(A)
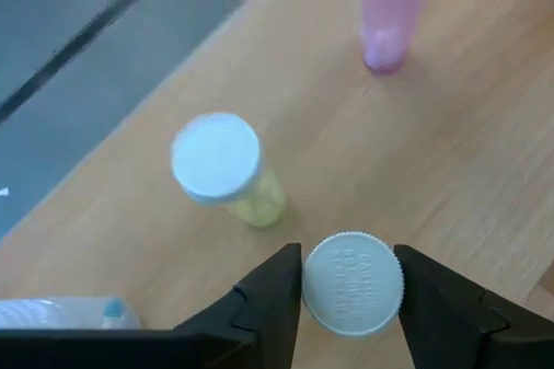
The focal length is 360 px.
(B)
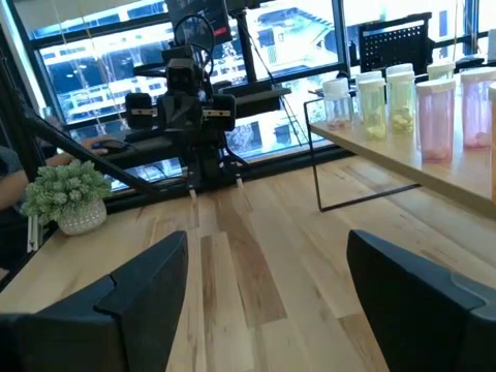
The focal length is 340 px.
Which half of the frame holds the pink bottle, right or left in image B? right
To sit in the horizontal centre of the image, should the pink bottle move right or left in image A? left
